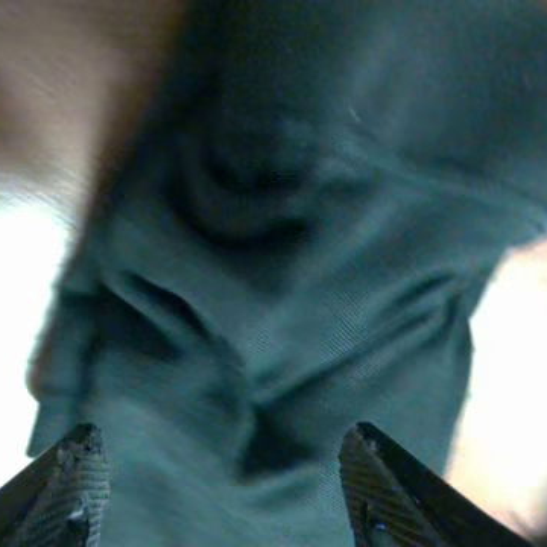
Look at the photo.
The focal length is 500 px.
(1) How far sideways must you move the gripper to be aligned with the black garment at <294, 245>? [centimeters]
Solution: right 2 centimeters
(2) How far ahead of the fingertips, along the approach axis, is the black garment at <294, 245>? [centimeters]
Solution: 6 centimeters
